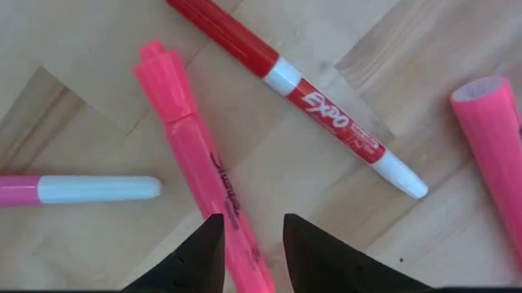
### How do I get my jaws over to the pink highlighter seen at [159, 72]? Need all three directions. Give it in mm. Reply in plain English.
It's 34 millimetres to the left, 50 millimetres up and 22 millimetres forward.

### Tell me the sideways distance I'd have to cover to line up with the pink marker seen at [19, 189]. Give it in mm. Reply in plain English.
Roughly 98 millimetres to the left.

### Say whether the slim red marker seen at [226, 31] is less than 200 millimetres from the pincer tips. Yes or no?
yes

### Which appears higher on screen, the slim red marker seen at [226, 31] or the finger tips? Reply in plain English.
In the photo, the slim red marker seen at [226, 31] appears higher than the finger tips.

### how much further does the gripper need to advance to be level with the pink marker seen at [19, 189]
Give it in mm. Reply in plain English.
Still 22 millimetres.

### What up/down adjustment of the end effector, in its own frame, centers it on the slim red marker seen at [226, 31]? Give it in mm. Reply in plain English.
The gripper's vertical error to the slim red marker seen at [226, 31], expressed in its own frame, is 64 millimetres up.

